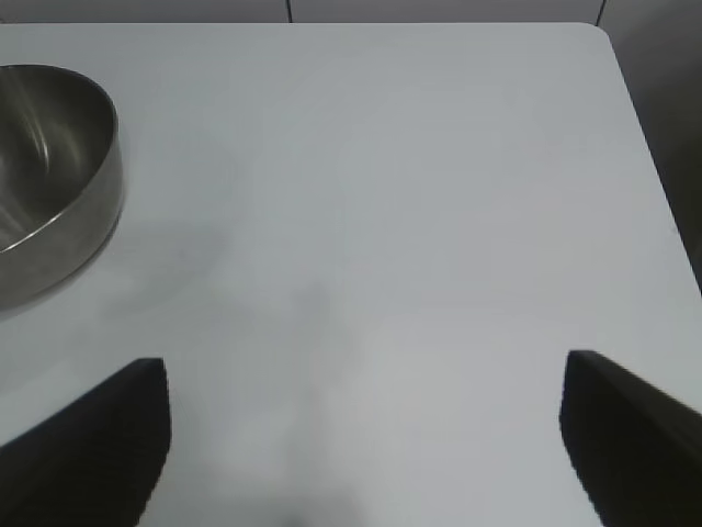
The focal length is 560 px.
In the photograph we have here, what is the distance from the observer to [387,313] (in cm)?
39.7

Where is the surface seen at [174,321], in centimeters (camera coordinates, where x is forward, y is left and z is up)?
(39.1, 12.4, -4.8)

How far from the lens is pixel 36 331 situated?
38.4 centimetres

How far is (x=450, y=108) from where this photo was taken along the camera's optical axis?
55.7 cm

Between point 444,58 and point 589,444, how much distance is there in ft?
1.852

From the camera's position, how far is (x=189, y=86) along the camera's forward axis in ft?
1.893

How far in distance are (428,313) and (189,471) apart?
7.22 inches

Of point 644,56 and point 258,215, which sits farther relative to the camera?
point 644,56

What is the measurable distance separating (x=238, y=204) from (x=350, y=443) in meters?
0.222

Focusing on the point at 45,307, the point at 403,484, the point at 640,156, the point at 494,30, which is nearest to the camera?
the point at 403,484

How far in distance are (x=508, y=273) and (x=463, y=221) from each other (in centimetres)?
6.1

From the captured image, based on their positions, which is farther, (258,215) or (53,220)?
(258,215)

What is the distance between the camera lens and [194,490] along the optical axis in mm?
317

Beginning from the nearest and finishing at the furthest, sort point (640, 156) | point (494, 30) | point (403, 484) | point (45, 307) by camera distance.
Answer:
1. point (403, 484)
2. point (45, 307)
3. point (640, 156)
4. point (494, 30)

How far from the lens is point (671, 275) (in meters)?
0.422

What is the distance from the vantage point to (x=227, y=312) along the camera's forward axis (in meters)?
0.396

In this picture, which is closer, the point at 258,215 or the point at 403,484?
the point at 403,484

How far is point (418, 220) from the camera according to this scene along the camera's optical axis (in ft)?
1.498

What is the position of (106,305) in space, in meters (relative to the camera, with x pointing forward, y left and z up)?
(0.398, 0.174, -0.038)

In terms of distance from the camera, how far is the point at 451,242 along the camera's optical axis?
442 millimetres

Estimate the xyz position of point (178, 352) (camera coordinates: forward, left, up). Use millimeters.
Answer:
(375, 117, -67)

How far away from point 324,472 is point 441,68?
1.439 ft
